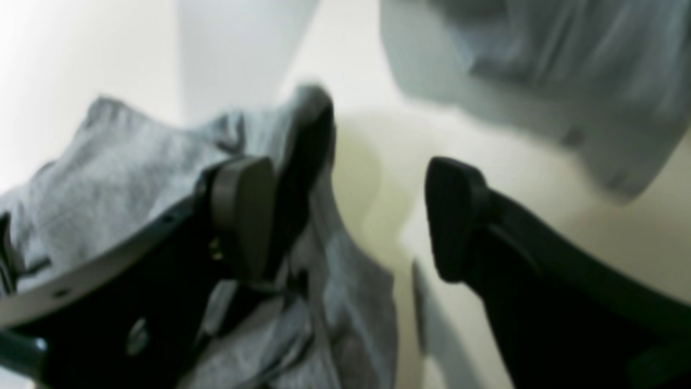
(1) Which object has the greater depth, the point at (183, 25) or the point at (615, 208)?
Solution: the point at (183, 25)
(2) Distance from the point at (93, 112) to the point at (183, 25)?
Solution: approximately 10.6 cm
(3) I'm wondering how far the point at (615, 208) is from the point at (650, 206).
Solution: approximately 1.6 cm
(4) Estimate depth: the point at (93, 112).
Solution: approximately 24.8 cm
